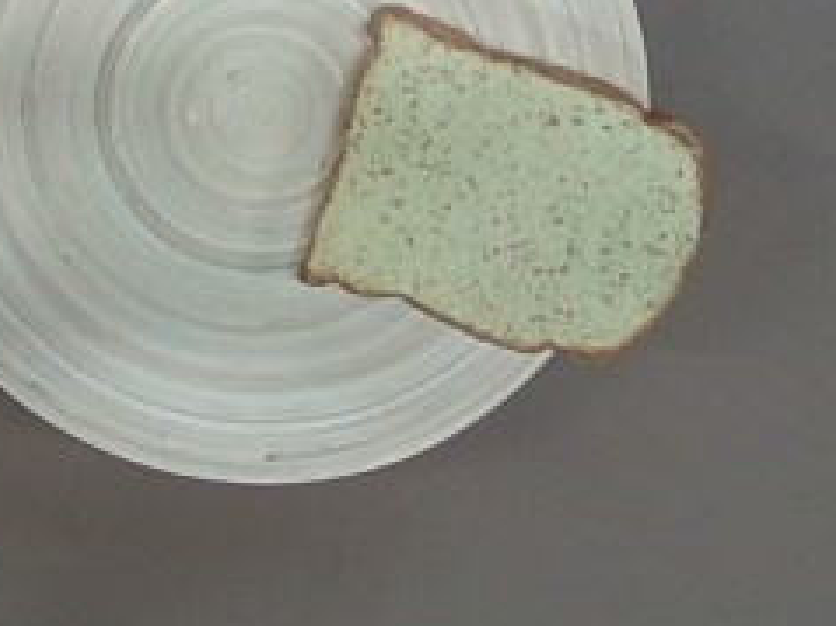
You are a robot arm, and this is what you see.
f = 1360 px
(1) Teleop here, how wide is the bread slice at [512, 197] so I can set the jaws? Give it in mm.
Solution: 138
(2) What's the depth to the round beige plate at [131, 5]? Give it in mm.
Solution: 540
